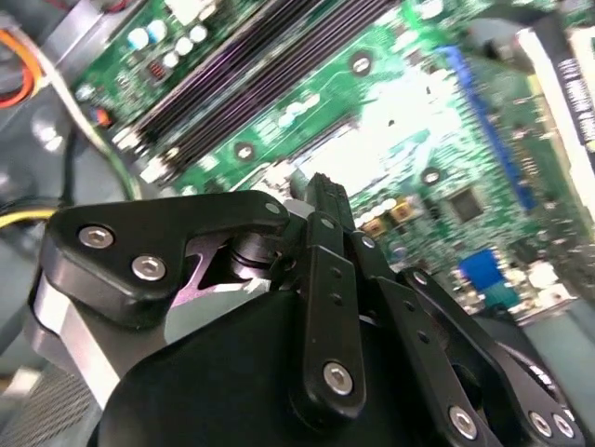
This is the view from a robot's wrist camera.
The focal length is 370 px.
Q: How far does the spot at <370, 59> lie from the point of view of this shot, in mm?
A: About 177 millimetres from the camera.
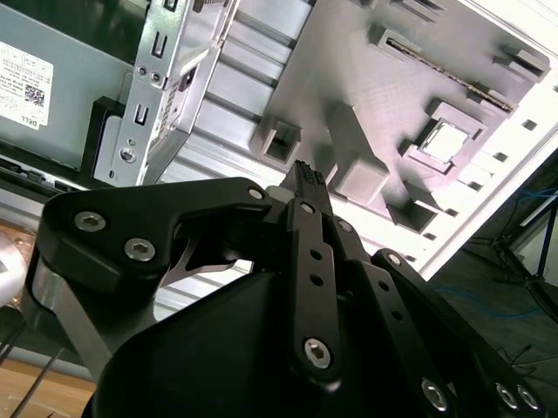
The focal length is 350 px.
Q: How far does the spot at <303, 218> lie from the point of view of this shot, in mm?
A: About 115 millimetres from the camera.
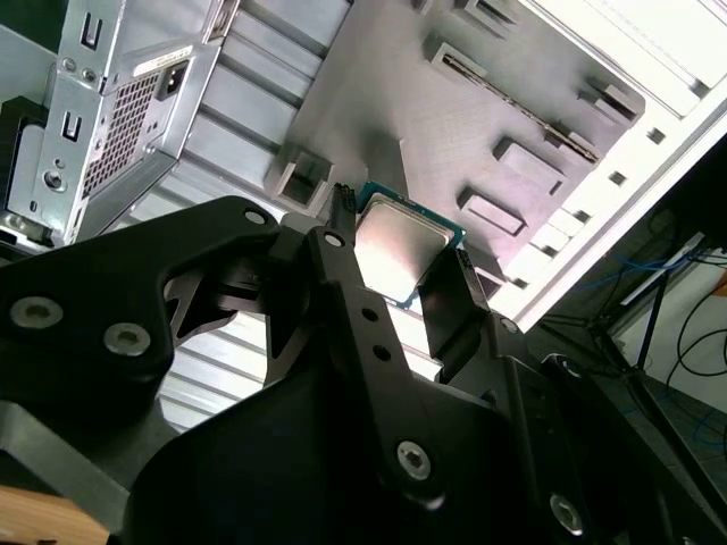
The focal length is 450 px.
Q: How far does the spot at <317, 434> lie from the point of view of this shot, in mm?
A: About 70 millimetres from the camera.
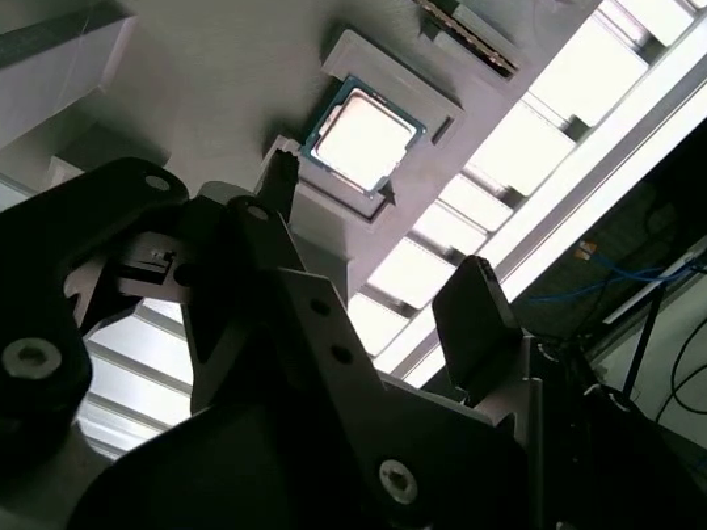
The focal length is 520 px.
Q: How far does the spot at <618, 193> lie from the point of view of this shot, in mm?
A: About 245 millimetres from the camera.
